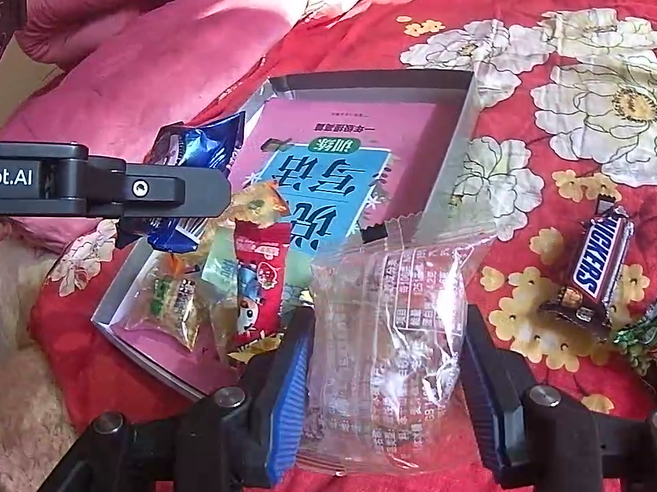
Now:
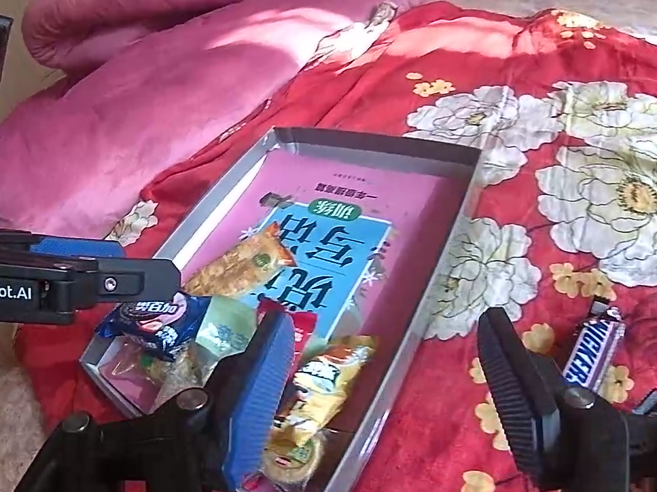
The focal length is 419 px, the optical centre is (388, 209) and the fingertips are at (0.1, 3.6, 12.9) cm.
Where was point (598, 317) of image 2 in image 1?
[605, 215]
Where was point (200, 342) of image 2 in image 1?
[206, 278]
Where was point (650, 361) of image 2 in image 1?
out of view
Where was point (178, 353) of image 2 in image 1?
[185, 297]
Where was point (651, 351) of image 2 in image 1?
out of view
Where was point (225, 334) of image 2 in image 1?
[231, 268]
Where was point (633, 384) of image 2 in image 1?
[649, 281]
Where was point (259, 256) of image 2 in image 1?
[253, 202]
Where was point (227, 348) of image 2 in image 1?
[234, 281]
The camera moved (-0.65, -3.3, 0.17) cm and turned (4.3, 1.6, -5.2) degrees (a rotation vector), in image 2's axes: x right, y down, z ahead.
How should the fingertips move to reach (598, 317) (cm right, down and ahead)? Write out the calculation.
Match in image 1: (605, 215)
Lens distortion: too large to triangulate
Depth ~ 21.8 cm
Right of the camera ~ 12.3 cm
Down from the camera ~ 6.3 cm
From the fingertips = (right, down, depth) - fingertips = (12.3, 6.3, 21.8) - (0.1, 3.6, 12.9) = (12.2, 2.7, 8.9) cm
Is that point where the fingertips would close? no
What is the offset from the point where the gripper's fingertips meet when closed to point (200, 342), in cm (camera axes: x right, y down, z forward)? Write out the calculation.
Match in image 1: (206, 278)
Lens distortion: too large to triangulate
Depth ~ 23.3 cm
Right of the camera ~ -11.7 cm
Down from the camera ~ 8.3 cm
From the fingertips = (right, down, depth) - fingertips = (-11.7, 8.3, 23.3) - (0.1, 3.6, 12.9) = (-11.8, 4.7, 10.4) cm
Is that point where the fingertips would close? no
